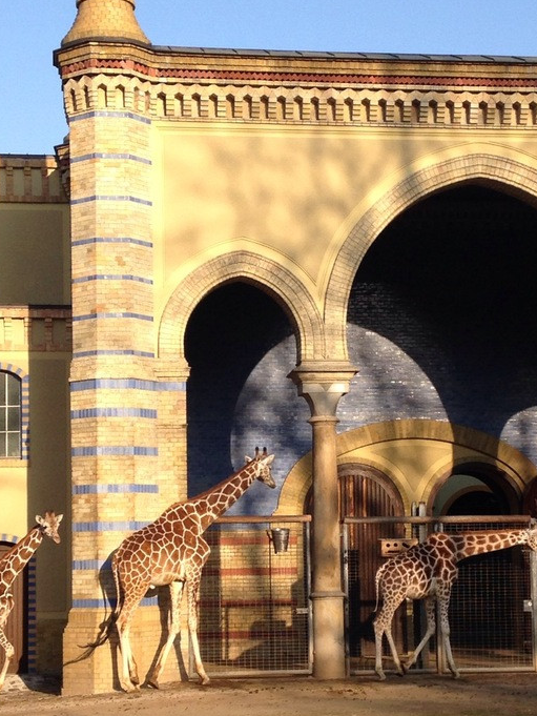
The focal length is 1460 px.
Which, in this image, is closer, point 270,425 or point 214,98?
point 214,98

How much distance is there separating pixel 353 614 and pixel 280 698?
8.10 metres

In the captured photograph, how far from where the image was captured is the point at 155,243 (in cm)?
1961

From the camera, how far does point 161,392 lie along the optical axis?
19335mm

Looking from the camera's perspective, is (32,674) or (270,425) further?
(270,425)

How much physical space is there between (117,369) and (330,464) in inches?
127

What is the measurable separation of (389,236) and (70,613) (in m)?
9.64

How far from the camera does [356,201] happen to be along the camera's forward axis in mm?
20108

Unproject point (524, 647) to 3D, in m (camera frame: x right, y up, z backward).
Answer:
(4.03, -4.54, -22.56)

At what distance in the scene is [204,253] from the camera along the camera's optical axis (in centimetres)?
1977

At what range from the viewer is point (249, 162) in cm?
2002

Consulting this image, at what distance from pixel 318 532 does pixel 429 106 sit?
608cm

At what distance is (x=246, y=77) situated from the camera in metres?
20.0

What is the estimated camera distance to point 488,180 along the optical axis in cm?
2044

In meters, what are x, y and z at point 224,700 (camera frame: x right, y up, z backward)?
(-0.51, -3.96, -16.67)

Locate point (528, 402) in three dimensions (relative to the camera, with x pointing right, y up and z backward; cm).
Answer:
(455, -78, -2540)

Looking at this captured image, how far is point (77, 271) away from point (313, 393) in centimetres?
358

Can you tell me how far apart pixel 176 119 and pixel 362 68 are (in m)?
2.64

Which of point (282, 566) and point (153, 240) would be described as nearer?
point (153, 240)

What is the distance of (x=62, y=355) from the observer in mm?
21051

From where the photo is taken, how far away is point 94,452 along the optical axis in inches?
740
